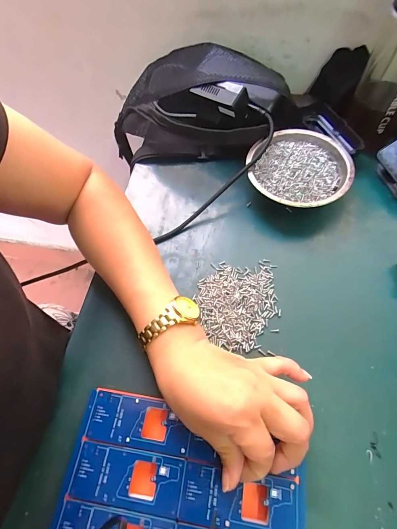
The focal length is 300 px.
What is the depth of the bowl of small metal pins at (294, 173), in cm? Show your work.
Endpoints: (248, 171), (355, 170)
Real size ≈ 13.9 cm
Apparent size = √((355 - 248)² + (171 - 170)²) = 107 px
Depth = focal length · real size / apparent size = 300 · 13.9 / 107 = 39.0 cm
